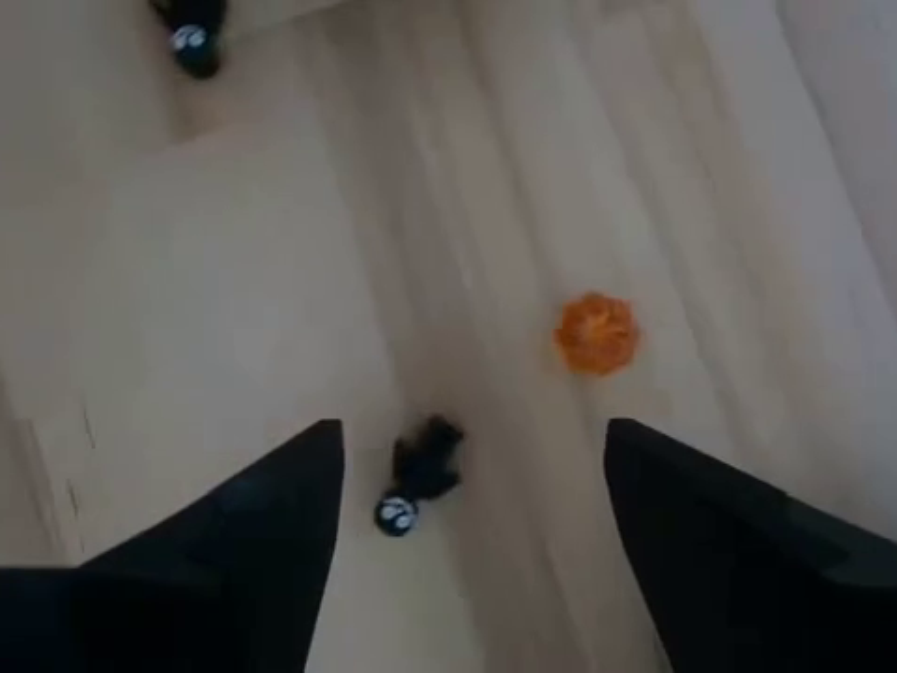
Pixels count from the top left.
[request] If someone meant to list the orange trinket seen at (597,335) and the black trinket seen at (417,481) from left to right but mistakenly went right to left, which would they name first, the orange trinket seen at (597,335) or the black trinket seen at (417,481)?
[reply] The orange trinket
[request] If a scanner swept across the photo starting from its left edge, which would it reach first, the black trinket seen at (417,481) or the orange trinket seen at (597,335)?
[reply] The black trinket
